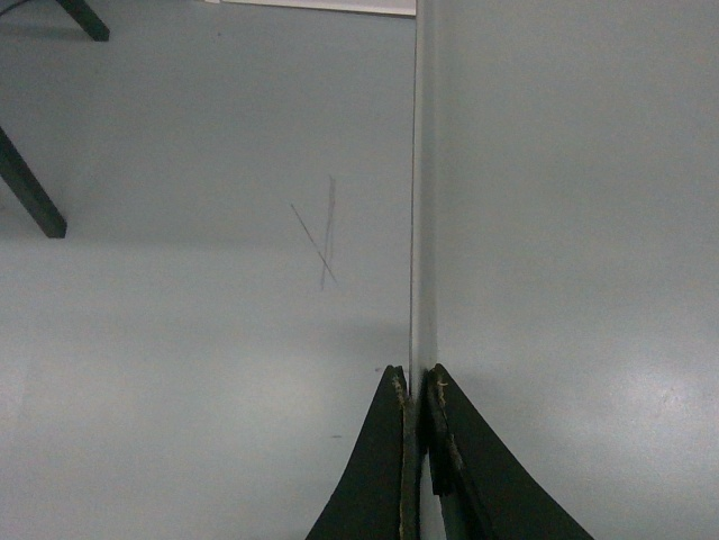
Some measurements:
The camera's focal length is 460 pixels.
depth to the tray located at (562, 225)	12.4 cm.
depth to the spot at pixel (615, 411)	10.6 cm.
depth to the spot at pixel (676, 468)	10.6 cm.
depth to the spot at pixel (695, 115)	14.2 cm.
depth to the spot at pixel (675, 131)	14.0 cm.
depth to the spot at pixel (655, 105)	14.2 cm.
